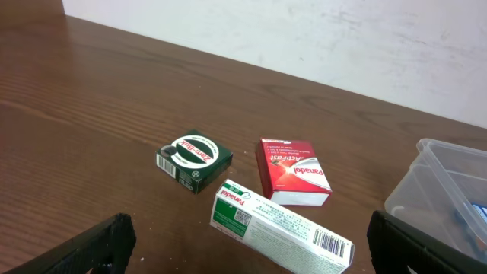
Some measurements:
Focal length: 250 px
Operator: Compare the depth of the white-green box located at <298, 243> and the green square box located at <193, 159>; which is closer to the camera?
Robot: The white-green box
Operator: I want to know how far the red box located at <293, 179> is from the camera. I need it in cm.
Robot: 28.1 centimetres
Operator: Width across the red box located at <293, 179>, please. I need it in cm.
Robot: 7.7 centimetres
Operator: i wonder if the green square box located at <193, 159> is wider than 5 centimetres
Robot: Yes
